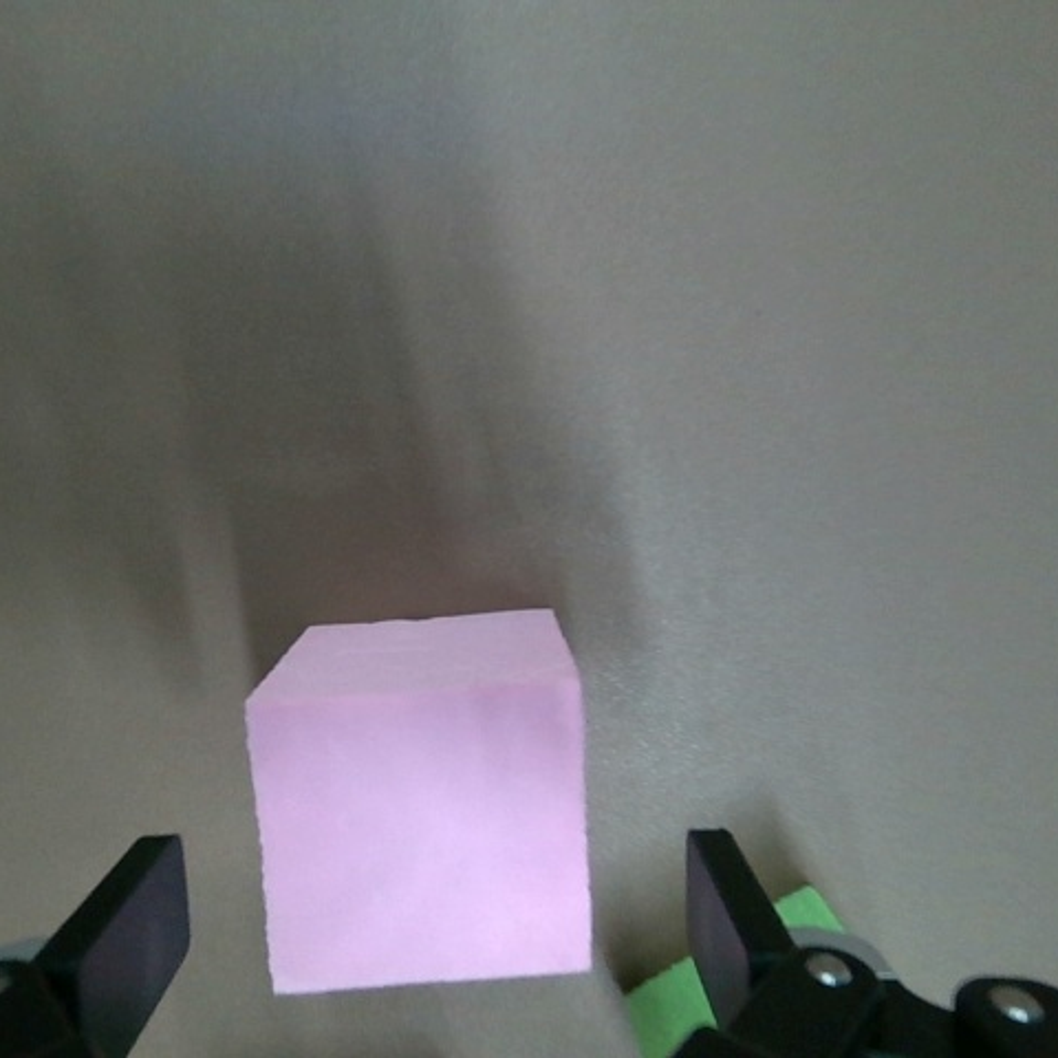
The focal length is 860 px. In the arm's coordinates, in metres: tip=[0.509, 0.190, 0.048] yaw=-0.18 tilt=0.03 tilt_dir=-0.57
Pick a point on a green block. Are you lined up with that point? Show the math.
Green block: pixel (668, 1008)
Going straight down, the gripper lands at: (438, 842)
Error right in the image ≈ 0.055 m
Error up in the image ≈ -0.070 m
Image right, in the arm's axes = (cos(yaw), sin(yaw)) = (cos(-0.18), sin(-0.18)) = (0.984, -0.179)
Image up, in the arm's axes = (-sin(yaw), cos(yaw)) = (0.179, 0.984)
Move = error right × image right + error up × image up = 0.055 × (0.984, -0.179) + (-0.070) × (0.179, 0.984) = (0.042, -0.079) m
New position = tip + move = (0.509, 0.190) + (0.042, -0.079) = (0.551, 0.111) m
Distance to move = √(0.042² + (-0.079)²) = 0.089 m
Lined up (within 0.02 m)? 0.089 ≥ 0.02, so no
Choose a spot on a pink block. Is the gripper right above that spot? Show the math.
Pink block: pixel (413, 743)
Going straight down, the gripper lands at: (438, 842)
Error right in the image ≈ -0.004 m
Error up in the image ≈ 0.024 m
Image right, in the arm's axes = (cos(yaw), sin(yaw)) = (cos(-0.18), sin(-0.18)) = (0.984, -0.179)
Image up, in the arm's axes = (-sin(yaw), cos(yaw)) = (0.179, 0.984)
Move = error right × image right + error up × image up = -0.004 × (0.984, -0.179) + 0.024 × (0.179, 0.984) = (0.000, 0.024) m
New position = tip + move = (0.509, 0.190) + (0.000, 0.024) = (0.509, 0.214) m
Distance to move = √(0.000² + 0.024²) = 0.024 m
Lined up (within 0.02 m)? 0.024 ≥ 0.02, so no
